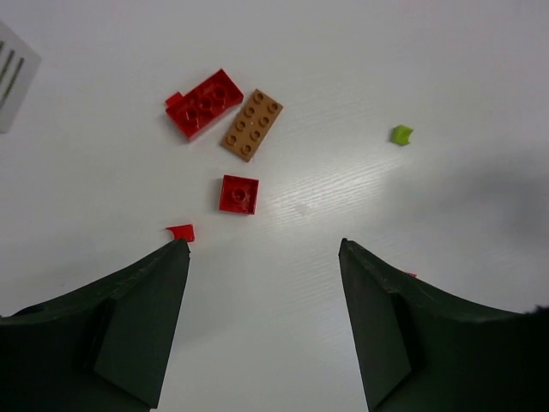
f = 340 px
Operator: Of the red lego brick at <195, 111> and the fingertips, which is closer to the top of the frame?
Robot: the red lego brick at <195, 111>
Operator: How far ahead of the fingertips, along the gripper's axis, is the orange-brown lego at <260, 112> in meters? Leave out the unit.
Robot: 0.193
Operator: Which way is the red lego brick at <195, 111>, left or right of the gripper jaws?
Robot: left
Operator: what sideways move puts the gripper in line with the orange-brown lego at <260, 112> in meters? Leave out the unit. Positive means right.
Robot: -0.008
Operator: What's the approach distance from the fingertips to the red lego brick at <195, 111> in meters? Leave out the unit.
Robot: 0.178
